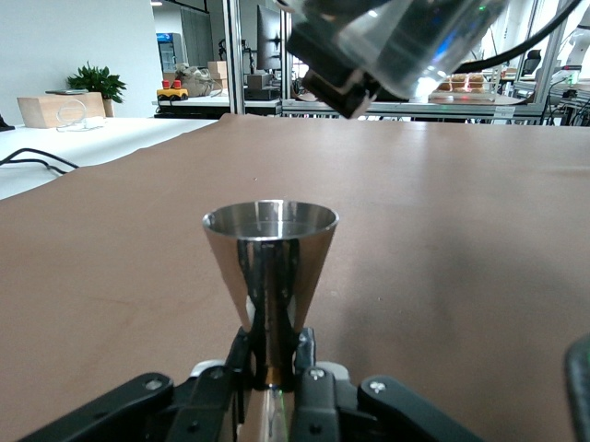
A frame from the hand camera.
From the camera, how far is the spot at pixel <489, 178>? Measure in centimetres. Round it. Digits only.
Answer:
58
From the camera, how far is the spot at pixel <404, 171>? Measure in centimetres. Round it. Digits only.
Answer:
62
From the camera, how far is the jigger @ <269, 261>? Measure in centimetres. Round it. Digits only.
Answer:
11
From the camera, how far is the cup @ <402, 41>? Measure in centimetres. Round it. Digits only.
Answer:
17
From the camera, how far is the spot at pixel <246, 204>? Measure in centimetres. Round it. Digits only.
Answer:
14
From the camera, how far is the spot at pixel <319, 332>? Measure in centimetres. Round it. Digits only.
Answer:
25
